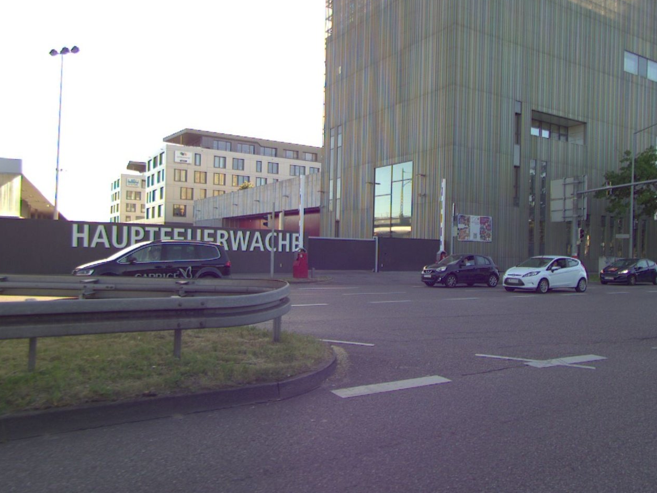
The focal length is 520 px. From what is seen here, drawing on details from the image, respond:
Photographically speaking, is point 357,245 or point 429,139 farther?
point 429,139

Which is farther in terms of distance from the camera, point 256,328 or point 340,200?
point 340,200

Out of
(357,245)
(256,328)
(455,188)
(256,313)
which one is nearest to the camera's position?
(256,313)

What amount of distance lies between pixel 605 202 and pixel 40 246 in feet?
123

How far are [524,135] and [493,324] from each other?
34433mm

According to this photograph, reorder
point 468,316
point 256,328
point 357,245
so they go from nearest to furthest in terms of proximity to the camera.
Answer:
1. point 256,328
2. point 468,316
3. point 357,245

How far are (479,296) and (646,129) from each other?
145ft

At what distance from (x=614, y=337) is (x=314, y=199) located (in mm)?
44431

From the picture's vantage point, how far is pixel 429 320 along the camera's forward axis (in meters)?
10.1

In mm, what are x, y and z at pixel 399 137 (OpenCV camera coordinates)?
(5601, -8237, 40849)

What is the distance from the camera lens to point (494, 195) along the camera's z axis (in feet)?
127

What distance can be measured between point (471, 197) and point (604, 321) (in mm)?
27781

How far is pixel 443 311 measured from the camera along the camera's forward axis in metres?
11.5

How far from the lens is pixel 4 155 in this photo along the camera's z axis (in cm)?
2205

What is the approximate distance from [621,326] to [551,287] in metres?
11.3

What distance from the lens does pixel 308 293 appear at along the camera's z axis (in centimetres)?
1569

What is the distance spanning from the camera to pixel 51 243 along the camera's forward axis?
23.1m

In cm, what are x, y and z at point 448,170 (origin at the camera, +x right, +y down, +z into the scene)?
(840, -507, 3632)

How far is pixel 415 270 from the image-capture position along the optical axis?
30433mm

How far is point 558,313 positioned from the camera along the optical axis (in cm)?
1160

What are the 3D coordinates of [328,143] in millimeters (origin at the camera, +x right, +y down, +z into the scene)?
(14, -9589, 50076)

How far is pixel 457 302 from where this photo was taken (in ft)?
45.2

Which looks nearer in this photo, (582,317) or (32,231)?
(582,317)
